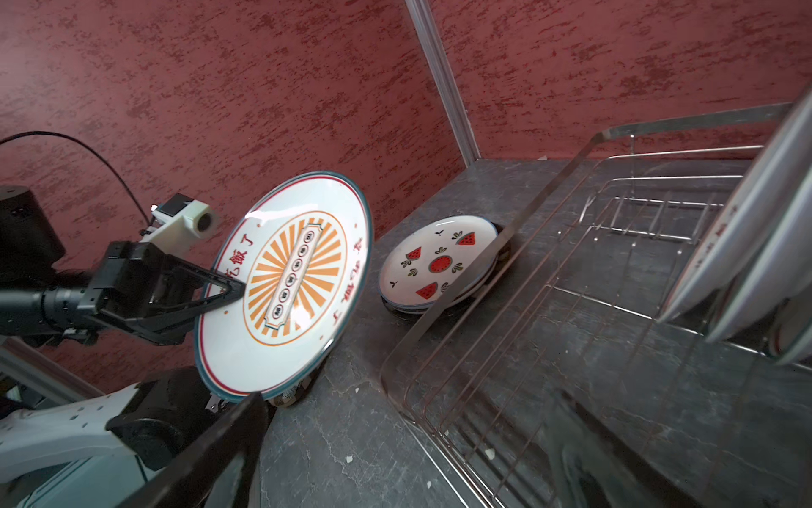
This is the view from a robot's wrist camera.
Which is the shorter reach from the fingertips, the lettered plate located at (297, 246) or the dish rack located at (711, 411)?
It's the lettered plate.
